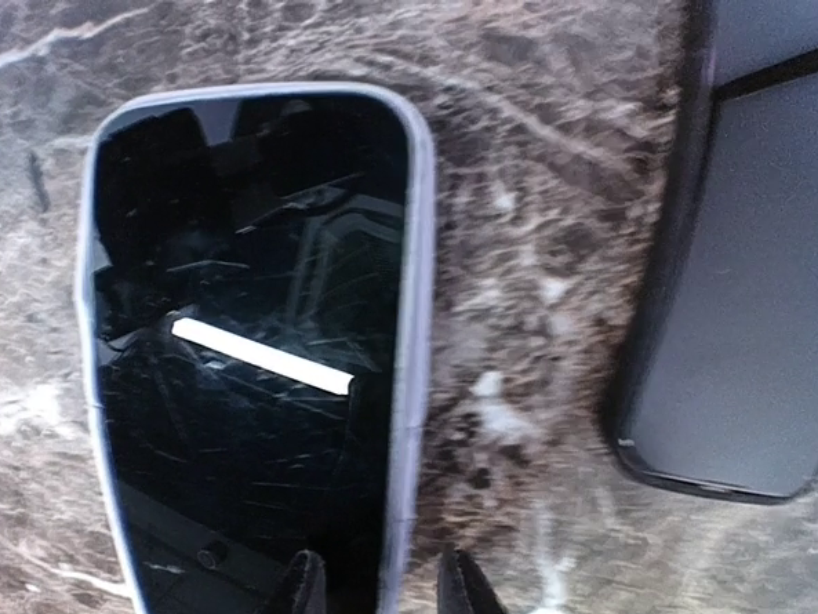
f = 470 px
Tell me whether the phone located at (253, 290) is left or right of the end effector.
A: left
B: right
A
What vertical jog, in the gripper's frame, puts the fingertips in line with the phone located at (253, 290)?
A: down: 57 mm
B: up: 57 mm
B
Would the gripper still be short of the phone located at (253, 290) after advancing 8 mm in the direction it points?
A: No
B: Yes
B
